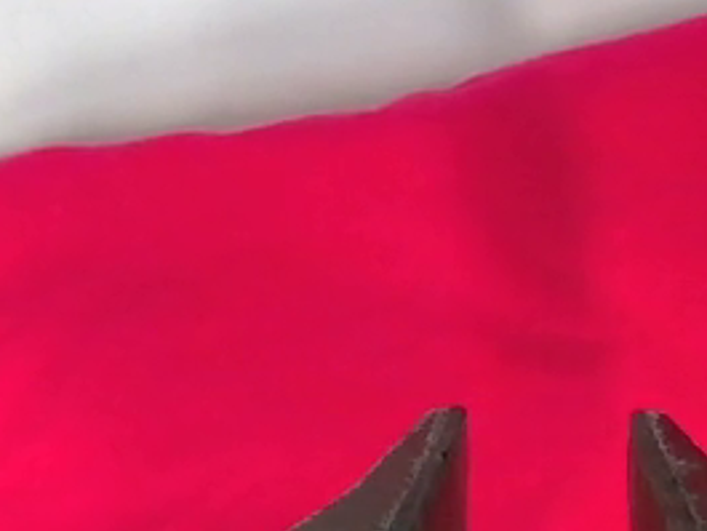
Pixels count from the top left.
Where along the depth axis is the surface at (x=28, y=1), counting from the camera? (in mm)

About 284 millimeters

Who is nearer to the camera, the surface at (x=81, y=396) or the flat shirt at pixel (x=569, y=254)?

The flat shirt at pixel (x=569, y=254)

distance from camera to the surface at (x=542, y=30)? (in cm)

About 24.3 centimeters

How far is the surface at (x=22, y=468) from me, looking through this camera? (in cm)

About 28.7 centimeters

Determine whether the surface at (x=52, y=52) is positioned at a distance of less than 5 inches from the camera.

Nope

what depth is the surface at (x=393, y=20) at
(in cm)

About 25.5 centimeters

